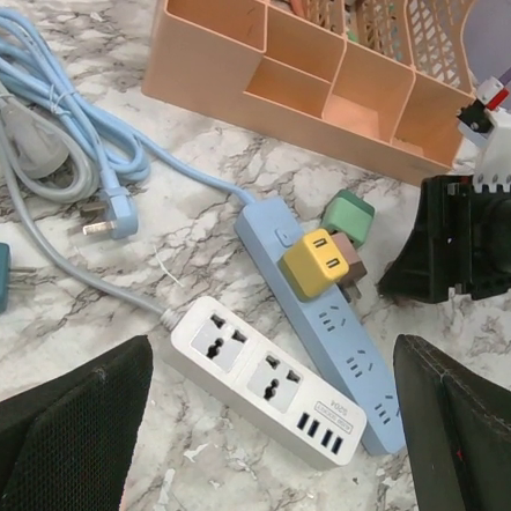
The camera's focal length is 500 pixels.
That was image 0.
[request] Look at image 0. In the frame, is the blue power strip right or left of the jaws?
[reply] right
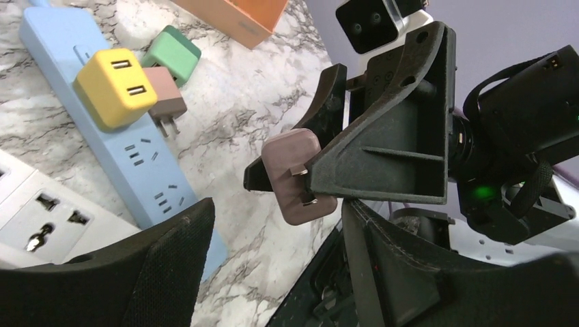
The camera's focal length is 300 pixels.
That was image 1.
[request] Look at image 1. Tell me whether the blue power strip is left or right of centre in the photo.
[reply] left
